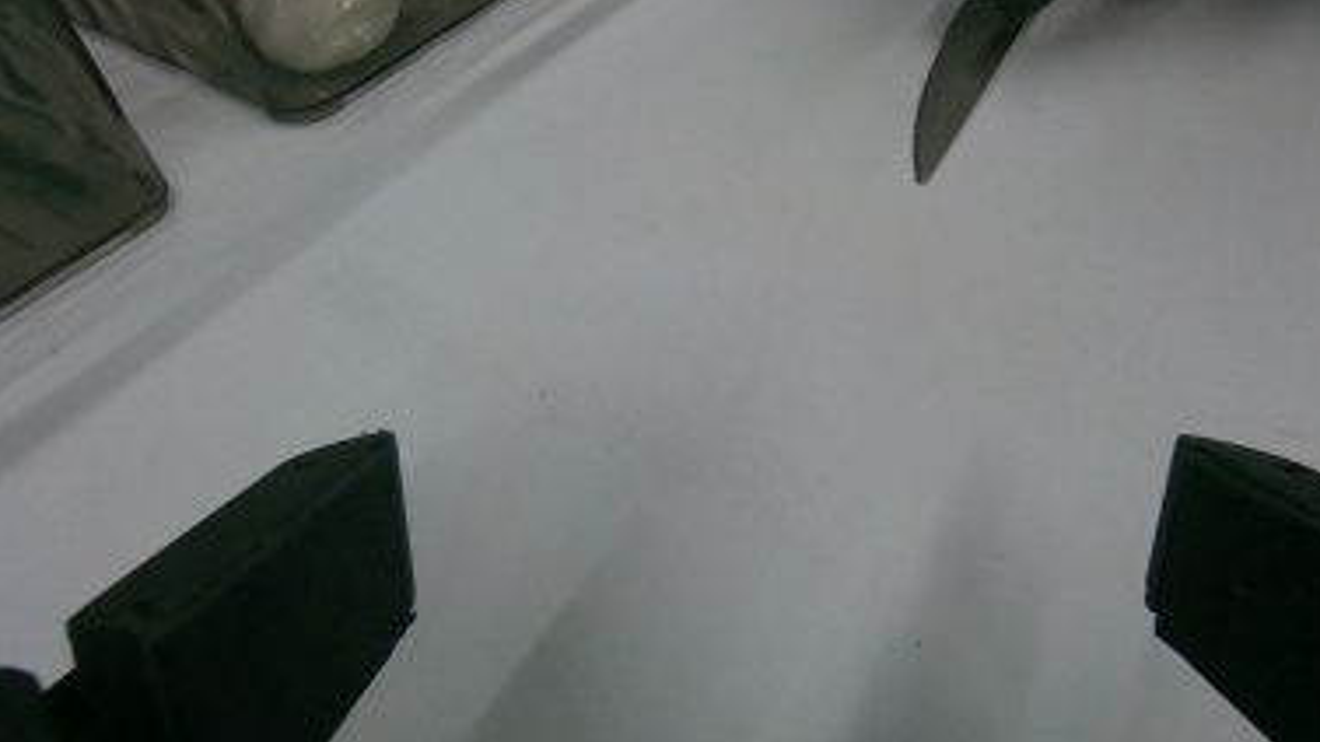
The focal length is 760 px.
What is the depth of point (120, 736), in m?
0.051
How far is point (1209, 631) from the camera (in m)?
0.076
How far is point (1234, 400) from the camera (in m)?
0.162
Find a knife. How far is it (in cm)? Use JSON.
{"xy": [971, 68], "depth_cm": 22.4}
